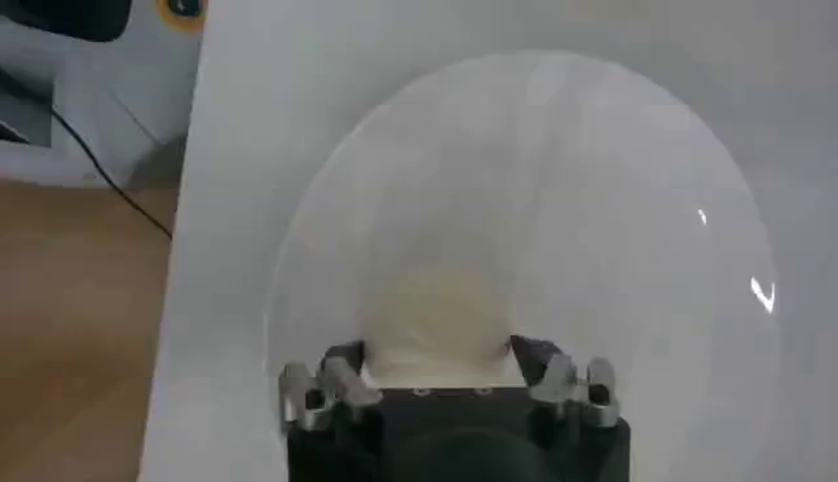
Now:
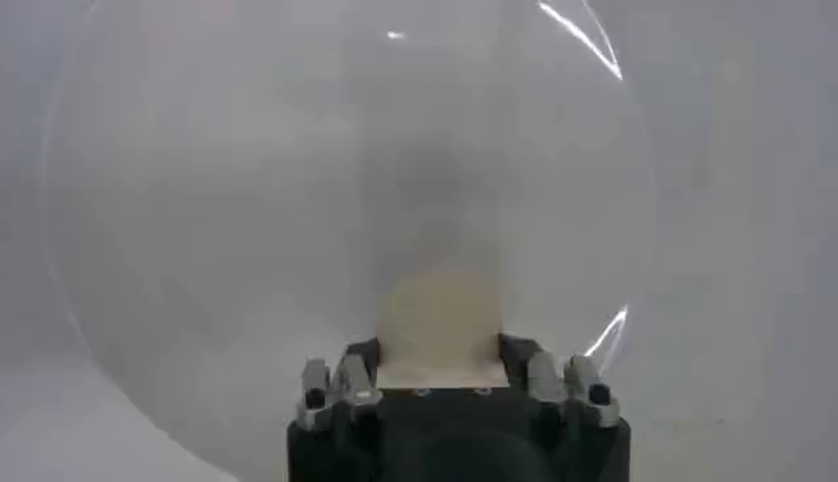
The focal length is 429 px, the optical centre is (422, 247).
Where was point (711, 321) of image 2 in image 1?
out of view
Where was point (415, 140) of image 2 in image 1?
[575, 288]
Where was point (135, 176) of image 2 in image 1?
[338, 287]
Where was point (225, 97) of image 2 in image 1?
[426, 227]
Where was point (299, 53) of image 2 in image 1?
[494, 196]
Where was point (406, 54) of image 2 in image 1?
[582, 209]
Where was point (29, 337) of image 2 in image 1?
[219, 415]
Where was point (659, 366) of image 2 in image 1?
out of view
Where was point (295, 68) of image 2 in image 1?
[487, 209]
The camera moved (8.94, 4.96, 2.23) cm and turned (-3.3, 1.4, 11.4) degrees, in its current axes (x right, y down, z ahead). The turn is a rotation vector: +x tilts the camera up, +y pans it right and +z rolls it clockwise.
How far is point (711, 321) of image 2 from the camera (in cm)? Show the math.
In image 1: out of view, so can't triangulate
Depth ≈ 28.9 cm
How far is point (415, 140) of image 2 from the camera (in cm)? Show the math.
In image 1: (575, 288)
Lens distortion: small
With the camera's turn undone = (575, 288) rotated by (3.3, -1.4, -11.4) degrees = (566, 233)
Disparity in x = 566 − 415 = 151 px
Pixels from centre = 566 − 422 = 144 px
Depth = (focal length × move right − pixels from centre × move ahead) ÷ disparity = (429 × 8.94 − 144 × 2.23) ÷ 151 = (3835.26 − 321.12) ÷ 151 = 3514.14 ÷ 151 = 23.3 cm
